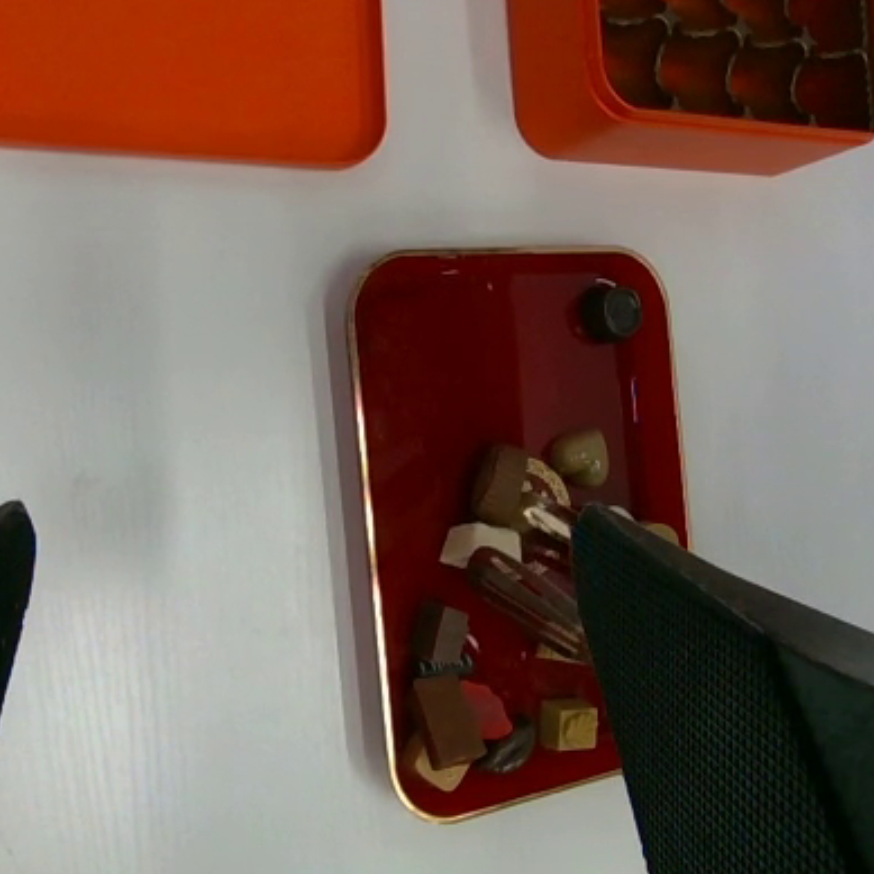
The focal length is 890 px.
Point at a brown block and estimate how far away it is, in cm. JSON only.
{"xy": [567, 720], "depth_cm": 39.2}
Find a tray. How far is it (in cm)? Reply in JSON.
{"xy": [180, 16], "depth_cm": 35.2}
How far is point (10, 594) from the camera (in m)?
0.14
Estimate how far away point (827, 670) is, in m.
0.08
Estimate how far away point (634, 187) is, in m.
0.44
